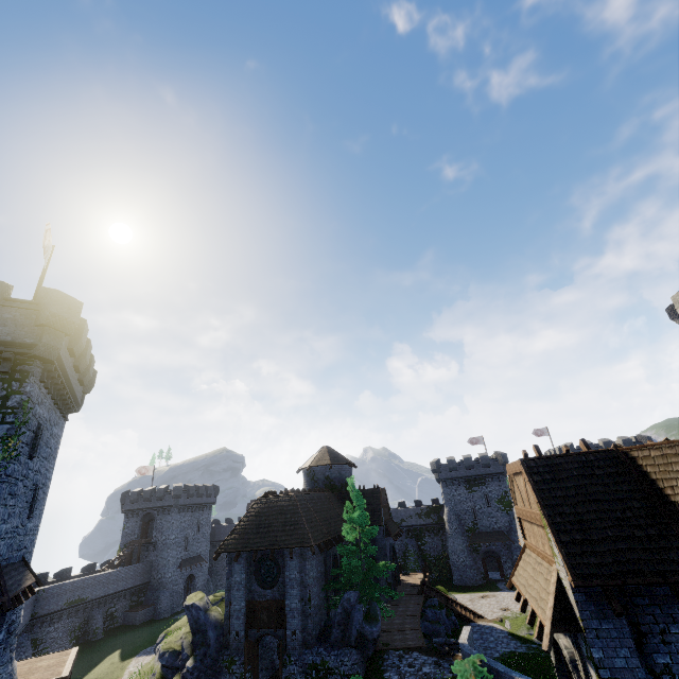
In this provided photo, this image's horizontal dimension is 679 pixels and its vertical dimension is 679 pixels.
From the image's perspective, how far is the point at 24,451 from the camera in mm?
15219

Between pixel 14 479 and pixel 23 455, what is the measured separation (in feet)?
3.59

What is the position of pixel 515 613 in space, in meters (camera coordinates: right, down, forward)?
(18.28, 28.55, 35.34)

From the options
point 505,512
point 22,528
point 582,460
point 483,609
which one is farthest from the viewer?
point 505,512

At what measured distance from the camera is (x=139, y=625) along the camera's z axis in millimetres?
45062

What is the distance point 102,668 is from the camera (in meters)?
33.8

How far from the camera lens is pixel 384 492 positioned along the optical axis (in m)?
36.8

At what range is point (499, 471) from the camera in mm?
52906

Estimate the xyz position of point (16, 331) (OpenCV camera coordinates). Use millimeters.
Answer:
(-14288, -352, 15016)

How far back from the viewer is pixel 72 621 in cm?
4016

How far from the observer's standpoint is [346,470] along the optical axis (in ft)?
120

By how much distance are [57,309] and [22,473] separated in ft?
25.0

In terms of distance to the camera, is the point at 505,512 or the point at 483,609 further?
the point at 505,512

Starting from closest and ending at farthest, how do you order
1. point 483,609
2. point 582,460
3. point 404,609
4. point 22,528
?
point 582,460 → point 22,528 → point 404,609 → point 483,609

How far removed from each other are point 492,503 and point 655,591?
49.7m

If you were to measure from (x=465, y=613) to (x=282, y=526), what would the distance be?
808 inches

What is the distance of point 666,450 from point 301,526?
20086 mm

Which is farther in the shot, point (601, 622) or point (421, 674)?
point (421, 674)

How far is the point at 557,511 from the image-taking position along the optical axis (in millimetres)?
10148

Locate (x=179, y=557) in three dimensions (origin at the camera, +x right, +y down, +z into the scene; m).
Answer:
(-24.88, 33.98, 52.91)

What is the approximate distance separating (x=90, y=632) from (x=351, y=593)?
41.8 metres

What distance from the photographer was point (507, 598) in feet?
132

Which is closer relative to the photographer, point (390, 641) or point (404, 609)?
point (390, 641)
